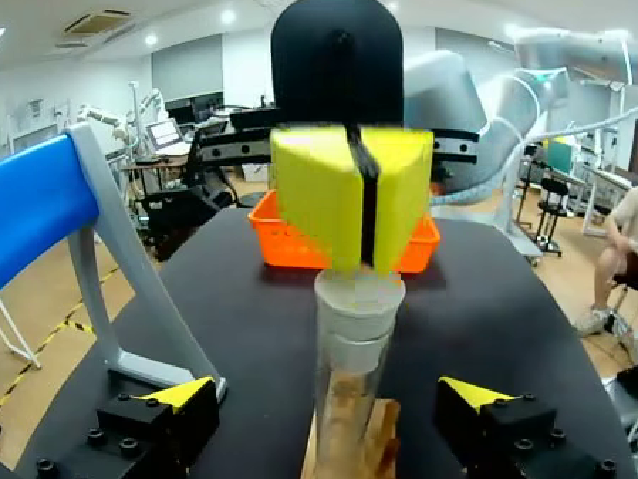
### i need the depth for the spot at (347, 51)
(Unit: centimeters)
around 12.9 cm

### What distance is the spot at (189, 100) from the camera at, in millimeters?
around 5099 mm

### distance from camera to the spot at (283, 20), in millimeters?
around 123 mm

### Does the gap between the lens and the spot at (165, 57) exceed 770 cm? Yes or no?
no

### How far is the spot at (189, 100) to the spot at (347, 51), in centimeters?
around 619.5 cm

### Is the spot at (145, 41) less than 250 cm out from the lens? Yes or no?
no

